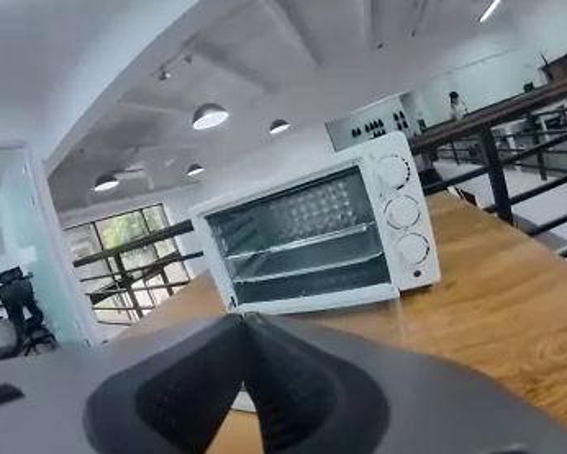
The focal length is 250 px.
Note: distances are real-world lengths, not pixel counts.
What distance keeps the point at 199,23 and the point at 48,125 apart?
207.1 cm

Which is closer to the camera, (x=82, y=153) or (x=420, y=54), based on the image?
(x=82, y=153)

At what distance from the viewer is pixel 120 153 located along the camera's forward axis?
205.93 inches

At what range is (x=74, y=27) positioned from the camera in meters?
1.329

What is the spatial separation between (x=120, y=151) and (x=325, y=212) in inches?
255.29

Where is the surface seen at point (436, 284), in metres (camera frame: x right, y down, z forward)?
(0.276, 0.107, 0.426)

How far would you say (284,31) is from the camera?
3.819 m

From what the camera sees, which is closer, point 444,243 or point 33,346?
point 444,243

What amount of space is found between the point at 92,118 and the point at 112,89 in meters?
0.459

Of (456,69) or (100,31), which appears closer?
(100,31)

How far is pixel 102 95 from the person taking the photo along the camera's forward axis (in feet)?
4.654

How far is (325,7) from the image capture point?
3.465m

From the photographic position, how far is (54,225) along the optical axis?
1.883 metres

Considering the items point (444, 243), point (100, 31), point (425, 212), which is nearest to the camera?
point (425, 212)

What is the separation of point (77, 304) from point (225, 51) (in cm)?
460.0

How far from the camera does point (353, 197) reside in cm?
62.2

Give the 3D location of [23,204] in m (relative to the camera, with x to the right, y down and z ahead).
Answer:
(-2.854, -0.161, 1.846)

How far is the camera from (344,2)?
3445 millimetres

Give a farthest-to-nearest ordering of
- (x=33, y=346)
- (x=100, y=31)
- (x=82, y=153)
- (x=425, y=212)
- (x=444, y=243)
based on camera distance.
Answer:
(x=82, y=153) > (x=33, y=346) > (x=100, y=31) > (x=444, y=243) > (x=425, y=212)

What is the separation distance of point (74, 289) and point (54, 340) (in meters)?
1.381

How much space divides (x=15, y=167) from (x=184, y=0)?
263.0 centimetres

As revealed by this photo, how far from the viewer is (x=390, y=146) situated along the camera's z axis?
35.0 centimetres

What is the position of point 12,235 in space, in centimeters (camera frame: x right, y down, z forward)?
(-355.0, 24.7, 214.0)
